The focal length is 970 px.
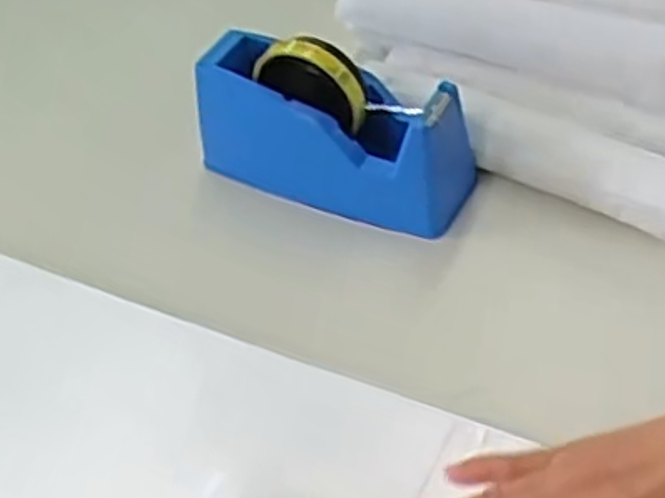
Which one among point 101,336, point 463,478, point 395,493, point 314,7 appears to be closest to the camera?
point 463,478

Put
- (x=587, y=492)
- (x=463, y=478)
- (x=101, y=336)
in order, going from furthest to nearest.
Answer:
(x=101, y=336)
(x=463, y=478)
(x=587, y=492)

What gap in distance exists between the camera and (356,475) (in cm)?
52.1

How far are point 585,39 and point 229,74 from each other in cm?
24.1

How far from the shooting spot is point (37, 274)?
25.79 inches

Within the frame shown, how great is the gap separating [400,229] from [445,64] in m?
0.127

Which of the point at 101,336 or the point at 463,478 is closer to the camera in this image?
the point at 463,478

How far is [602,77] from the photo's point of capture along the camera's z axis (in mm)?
644

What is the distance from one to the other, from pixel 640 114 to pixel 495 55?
0.107m

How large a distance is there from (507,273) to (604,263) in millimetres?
65

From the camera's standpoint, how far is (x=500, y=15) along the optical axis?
2.193ft

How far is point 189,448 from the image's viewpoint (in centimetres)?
55.3

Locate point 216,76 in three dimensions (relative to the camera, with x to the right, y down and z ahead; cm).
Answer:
(-7.9, -11.7, 66.4)

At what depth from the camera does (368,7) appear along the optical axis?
69.6 cm

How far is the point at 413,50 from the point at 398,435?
29.8cm

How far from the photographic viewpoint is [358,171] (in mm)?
641

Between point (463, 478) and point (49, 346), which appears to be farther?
point (49, 346)

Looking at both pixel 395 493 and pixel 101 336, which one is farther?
pixel 101 336

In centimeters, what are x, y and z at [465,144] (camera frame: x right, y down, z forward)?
(8.8, -6.9, 64.3)

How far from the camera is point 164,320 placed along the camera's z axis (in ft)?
2.031

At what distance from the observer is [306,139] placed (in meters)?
0.650

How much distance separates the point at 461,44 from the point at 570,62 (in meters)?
0.078

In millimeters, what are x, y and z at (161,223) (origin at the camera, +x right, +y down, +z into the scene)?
(-137, -21, 788)
